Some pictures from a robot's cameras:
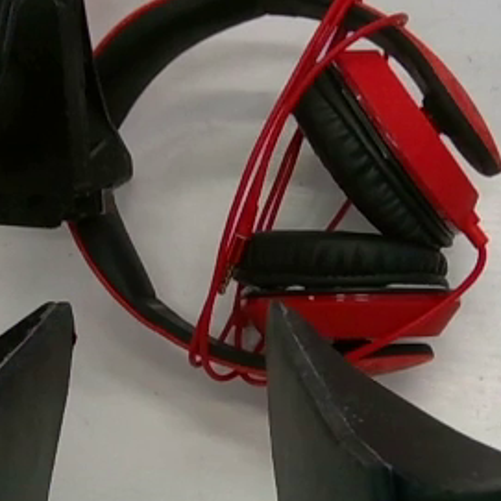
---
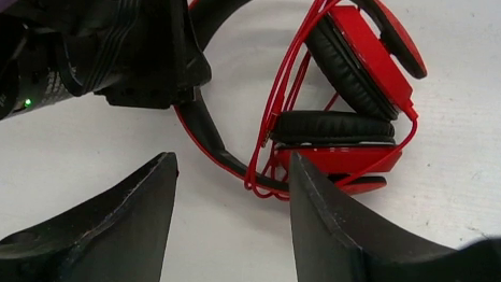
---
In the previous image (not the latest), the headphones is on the right.
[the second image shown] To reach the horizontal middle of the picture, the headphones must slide left.
